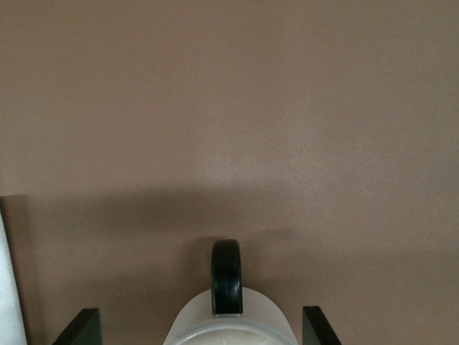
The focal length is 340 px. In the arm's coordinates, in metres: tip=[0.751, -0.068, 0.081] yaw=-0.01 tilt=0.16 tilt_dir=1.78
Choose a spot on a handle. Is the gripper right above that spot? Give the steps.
Handle: at (225, 279)
Where the gripper would land: (205, 301)
Error right in the image ≈ 0.011 m
Error up in the image ≈ 0.011 m
Image right, in the arm's axes = (cos(yaw), sin(yaw)) = (cos(-0.01), sin(-0.01)) = (1.000, -0.010)
Image up, in the arm's axes = (-sin(yaw), cos(yaw)) = (0.010, 1.000)
Move = error right * image right + error up * image up = 0.011 * (1.000, -0.010) + 0.011 * (0.010, 1.000) = (0.011, 0.011) m
New position = tip + move = (0.751, -0.068) + (0.011, 0.011) = (0.762, -0.057) m
Distance to move = sqrt(0.011^2 + 0.011^2) = 0.016 m
Lined up (within 0.02 m)? 0.016 < 0.02, so yes
